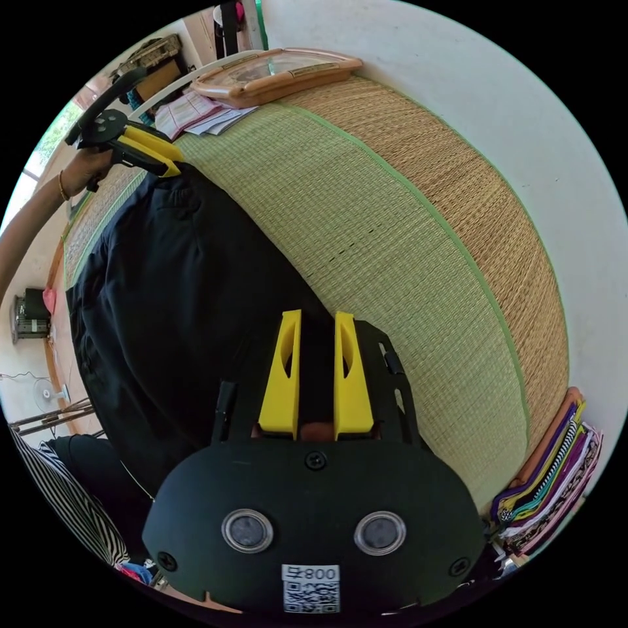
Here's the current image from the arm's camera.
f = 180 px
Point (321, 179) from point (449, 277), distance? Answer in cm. 22.3 centimeters
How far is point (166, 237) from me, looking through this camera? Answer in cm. 21.0 centimeters
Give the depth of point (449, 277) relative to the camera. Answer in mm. 207 millimeters
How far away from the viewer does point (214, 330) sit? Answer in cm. 21.1 centimeters
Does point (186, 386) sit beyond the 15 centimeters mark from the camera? yes
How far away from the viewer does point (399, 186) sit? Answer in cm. 20.9 centimeters
